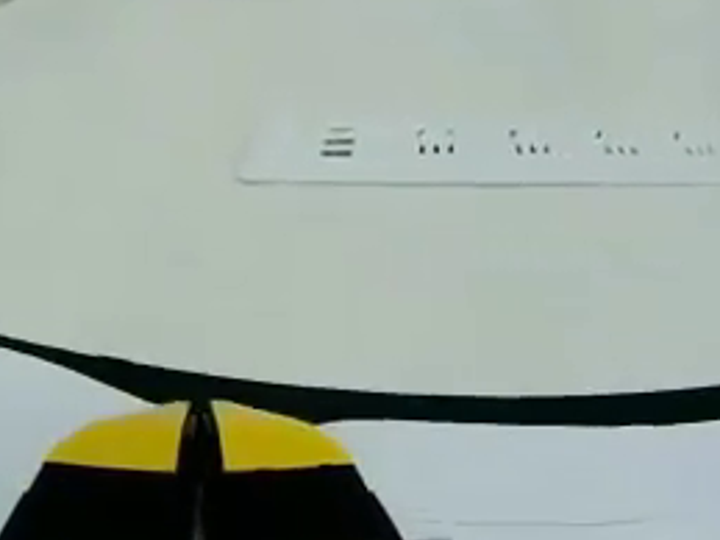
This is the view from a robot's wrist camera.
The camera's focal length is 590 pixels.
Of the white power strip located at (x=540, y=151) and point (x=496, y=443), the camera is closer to point (x=496, y=443).
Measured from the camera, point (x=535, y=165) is 22.9cm away.
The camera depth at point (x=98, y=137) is 26.2cm.
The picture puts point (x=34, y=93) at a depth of 32.1cm.
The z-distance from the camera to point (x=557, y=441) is 12.0cm.
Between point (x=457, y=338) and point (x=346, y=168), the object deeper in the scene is point (x=346, y=168).
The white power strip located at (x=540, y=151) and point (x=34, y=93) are 30.3cm apart.
